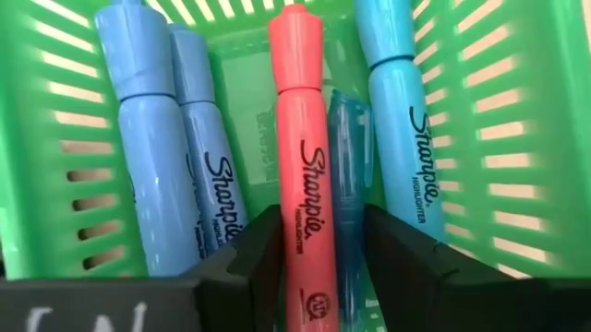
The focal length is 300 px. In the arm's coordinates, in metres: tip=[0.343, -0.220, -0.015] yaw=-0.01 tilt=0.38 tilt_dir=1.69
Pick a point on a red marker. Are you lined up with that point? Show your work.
Red marker: pixel (302, 158)
Where the gripper would land: (325, 220)
Offset right in the picture ≈ -0.008 m
Offset up in the picture ≈ 0.022 m
Picture right, in the arm's axes = (cos(yaw), sin(yaw)) = (cos(-0.01), sin(-0.01)) = (1.000, -0.010)
Picture up, in the arm's axes = (-sin(yaw), cos(yaw)) = (0.010, 1.000)
Move = offset right × picture right + offset up × picture up = -0.008 × (1.000, -0.010) + 0.022 × (0.010, 1.000) = (-0.008, 0.022) m
Target = tip + move = (0.343, -0.220) + (-0.008, 0.022) = (0.335, -0.198) m
Distance to move = √((-0.008)² + 0.022²) = 0.023 m
Lined up (within 0.02 m)? 0.023 ≥ 0.02, so no
